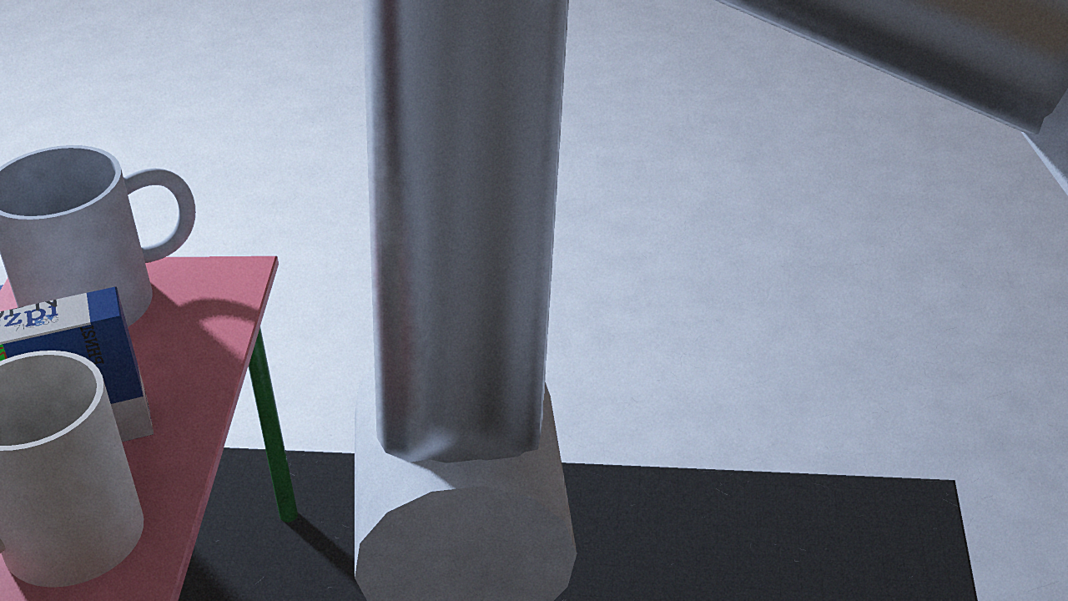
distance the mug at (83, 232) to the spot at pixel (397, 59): 0.31 meters
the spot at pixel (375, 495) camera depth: 0.65 meters
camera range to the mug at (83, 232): 0.76 meters
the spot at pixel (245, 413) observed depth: 2.05 meters
